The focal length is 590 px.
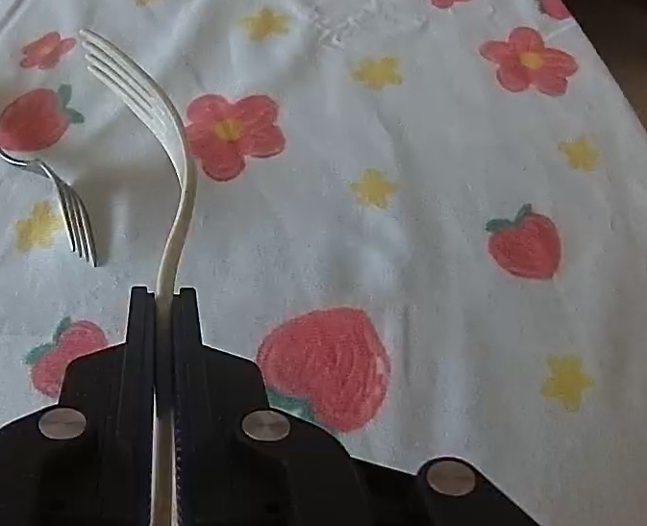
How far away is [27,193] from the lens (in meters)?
0.256

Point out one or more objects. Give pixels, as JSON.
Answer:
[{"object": "white fork", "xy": [165, 129]}]

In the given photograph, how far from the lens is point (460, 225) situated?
250mm

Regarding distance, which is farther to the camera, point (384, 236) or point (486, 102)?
point (486, 102)

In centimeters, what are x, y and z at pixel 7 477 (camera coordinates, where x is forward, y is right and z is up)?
(6.5, -3.8, -2.9)

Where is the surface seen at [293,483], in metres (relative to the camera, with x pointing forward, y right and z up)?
(0.074, -0.003, -0.029)

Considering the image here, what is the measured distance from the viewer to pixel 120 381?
93 mm

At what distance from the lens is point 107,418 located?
85 millimetres

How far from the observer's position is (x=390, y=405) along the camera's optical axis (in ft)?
0.696

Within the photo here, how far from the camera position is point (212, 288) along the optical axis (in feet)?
0.769

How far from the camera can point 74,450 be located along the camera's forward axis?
0.243 ft

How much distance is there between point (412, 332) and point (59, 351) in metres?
0.138

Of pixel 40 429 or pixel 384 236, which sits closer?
pixel 40 429

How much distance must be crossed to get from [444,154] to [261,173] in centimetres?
8.6

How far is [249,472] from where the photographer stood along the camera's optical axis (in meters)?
0.080

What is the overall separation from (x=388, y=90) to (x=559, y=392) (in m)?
0.166

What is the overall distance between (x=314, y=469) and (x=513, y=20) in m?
0.316

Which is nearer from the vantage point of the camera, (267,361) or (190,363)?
(190,363)
